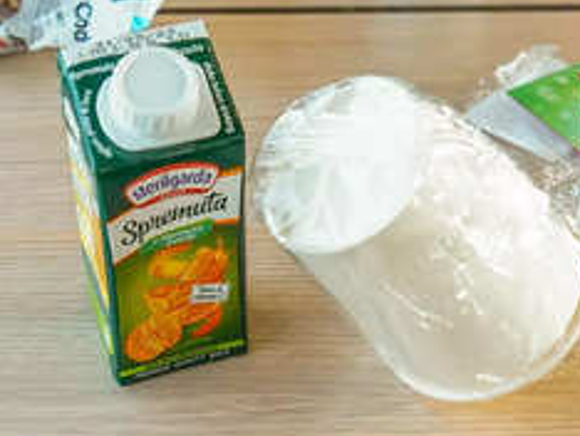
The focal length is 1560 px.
depth order the small white packet at (33, 1) vs the plastic cup at (425, 239) - farther = the small white packet
true width of the plastic cup at (425, 239) = 6.6 centimeters
the plastic cup at (425, 239) max extent = 10.9 centimeters
